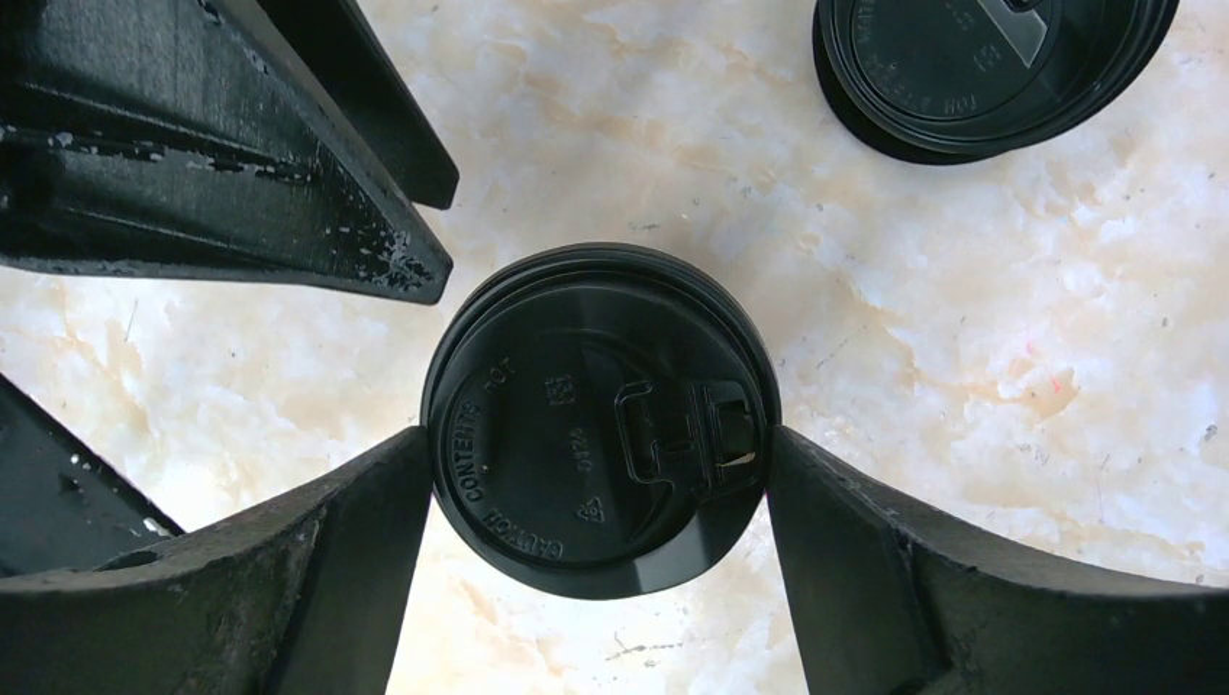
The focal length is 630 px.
### Looking at the black lid at (603, 401), how wide is it (cm)? Tell me briefly.
Somewhere near 8.1 centimetres.

### From where this photo was taken, how far away is the black lid at (603, 401) (cm)? Tell me briefly.
Estimated at 14.2 centimetres.

